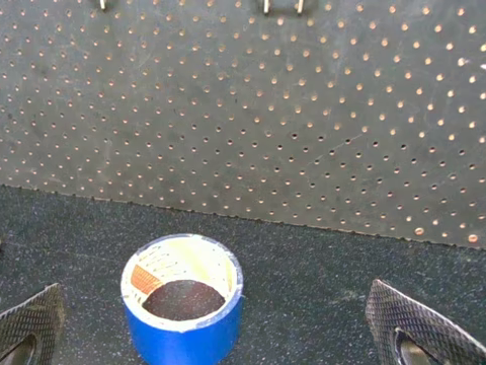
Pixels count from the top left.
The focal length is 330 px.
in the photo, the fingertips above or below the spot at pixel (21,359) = above
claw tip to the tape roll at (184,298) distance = 19.3 cm
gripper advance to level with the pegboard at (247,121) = 24.7 cm
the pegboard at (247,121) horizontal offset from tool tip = 1.4 cm to the right
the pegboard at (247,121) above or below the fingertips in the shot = above
